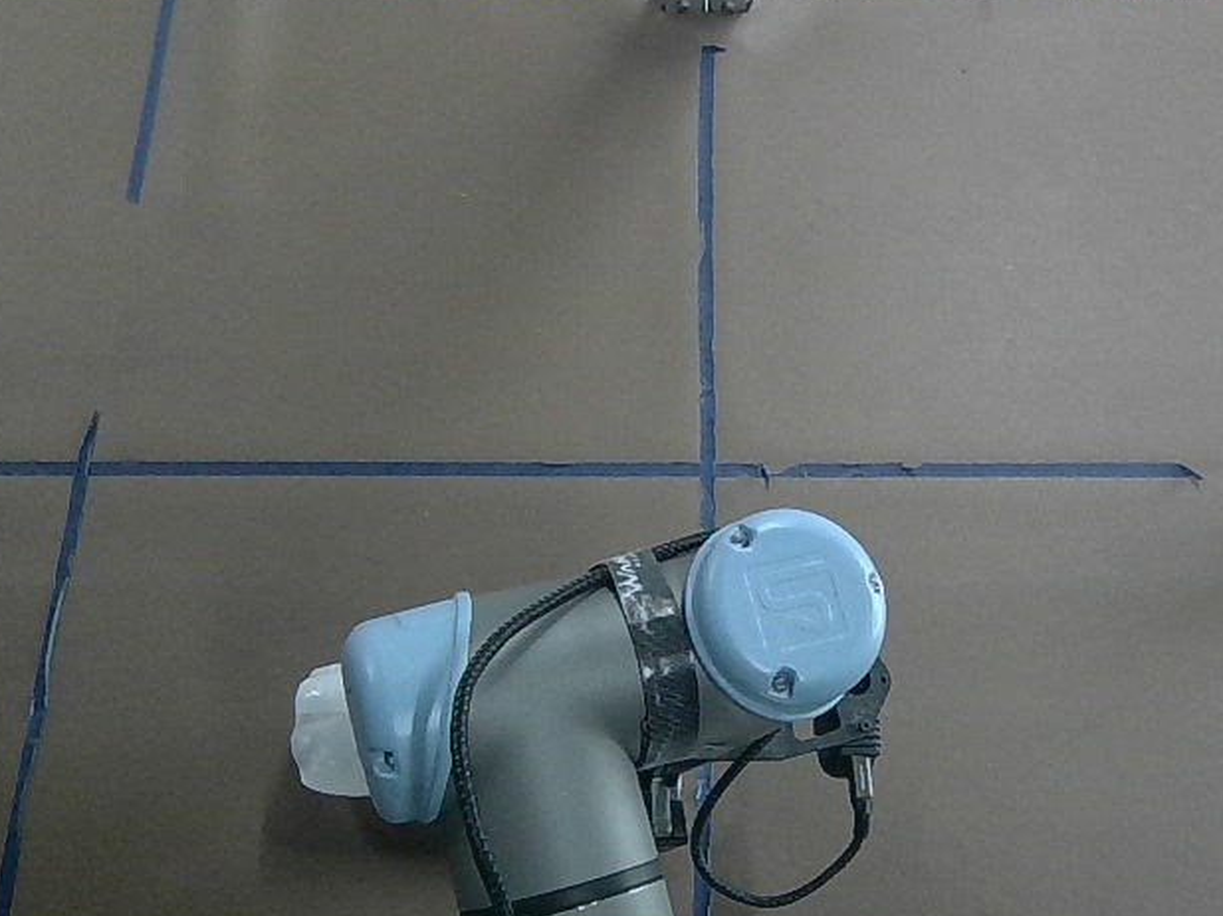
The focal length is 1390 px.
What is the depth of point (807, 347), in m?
0.935
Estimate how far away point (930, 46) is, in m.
1.025
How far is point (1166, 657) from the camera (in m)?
0.858
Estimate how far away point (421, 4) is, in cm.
103.1
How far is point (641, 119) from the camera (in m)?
0.993
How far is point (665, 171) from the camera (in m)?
0.978
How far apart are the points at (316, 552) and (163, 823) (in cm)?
18.8
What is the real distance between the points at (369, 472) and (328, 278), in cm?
15.4
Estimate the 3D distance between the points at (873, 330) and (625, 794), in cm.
52.8
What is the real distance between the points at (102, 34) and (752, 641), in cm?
83.9
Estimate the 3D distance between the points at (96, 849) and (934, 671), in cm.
50.6
